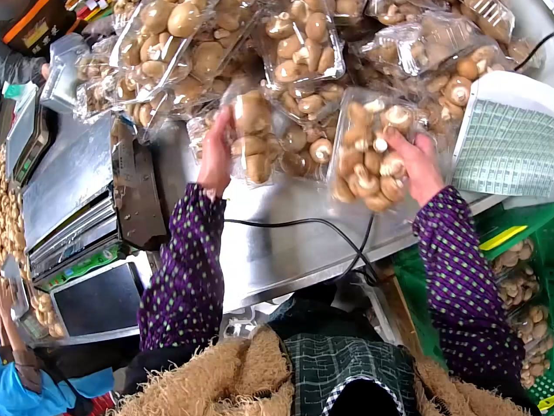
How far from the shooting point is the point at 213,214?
1.280 feet

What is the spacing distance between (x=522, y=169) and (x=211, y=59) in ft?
2.115

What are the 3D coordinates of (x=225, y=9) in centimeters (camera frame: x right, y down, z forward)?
(-10.5, -32.0, 34.7)

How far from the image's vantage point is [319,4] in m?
0.320

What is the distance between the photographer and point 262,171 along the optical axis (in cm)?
41.2

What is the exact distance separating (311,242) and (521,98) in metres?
0.469

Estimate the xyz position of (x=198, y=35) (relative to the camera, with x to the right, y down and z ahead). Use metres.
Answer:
(-0.157, -0.296, 0.389)

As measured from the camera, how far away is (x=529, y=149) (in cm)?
33.3

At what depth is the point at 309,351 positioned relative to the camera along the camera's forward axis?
278 millimetres

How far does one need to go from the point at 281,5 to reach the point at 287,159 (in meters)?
0.282

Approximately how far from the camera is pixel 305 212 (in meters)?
0.510

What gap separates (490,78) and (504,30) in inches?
3.70

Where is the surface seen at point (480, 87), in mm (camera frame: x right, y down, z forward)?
(294, -185, 283)

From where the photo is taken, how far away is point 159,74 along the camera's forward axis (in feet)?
1.111

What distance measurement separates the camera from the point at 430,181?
0.320 meters

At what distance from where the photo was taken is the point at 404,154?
1.071 feet
